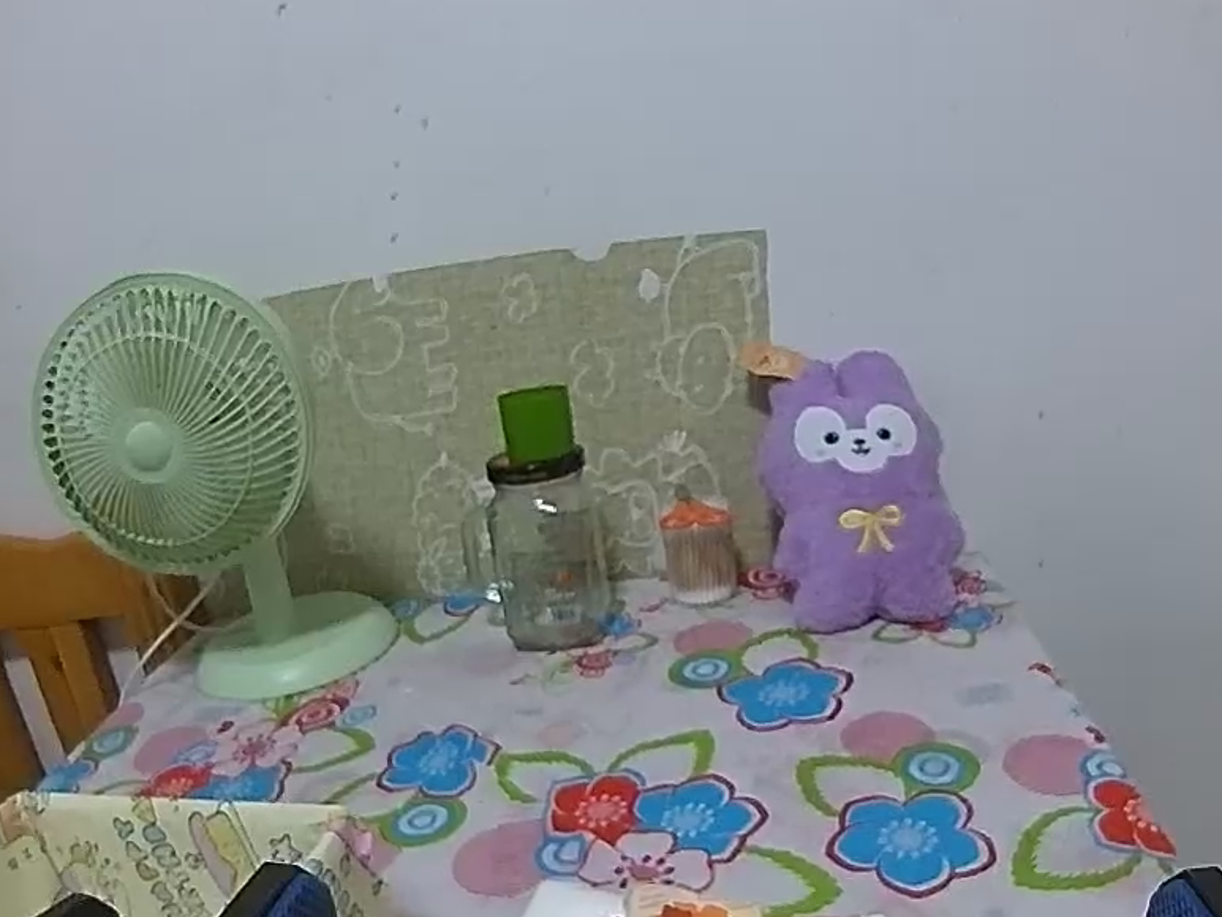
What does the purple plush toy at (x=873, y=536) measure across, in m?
0.124 m
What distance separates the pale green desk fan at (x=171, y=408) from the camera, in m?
0.543 m
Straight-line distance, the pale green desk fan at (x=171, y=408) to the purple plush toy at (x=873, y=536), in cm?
48.4 cm
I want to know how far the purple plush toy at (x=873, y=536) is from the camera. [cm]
67.6 cm
